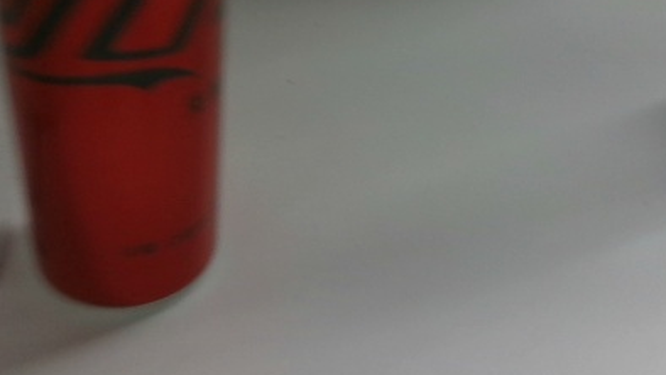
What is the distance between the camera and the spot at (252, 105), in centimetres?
31.6

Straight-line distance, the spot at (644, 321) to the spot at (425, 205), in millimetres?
88

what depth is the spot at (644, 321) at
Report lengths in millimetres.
256

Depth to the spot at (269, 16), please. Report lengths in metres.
0.366

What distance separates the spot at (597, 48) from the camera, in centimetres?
37.8

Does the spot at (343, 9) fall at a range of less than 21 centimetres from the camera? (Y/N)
N

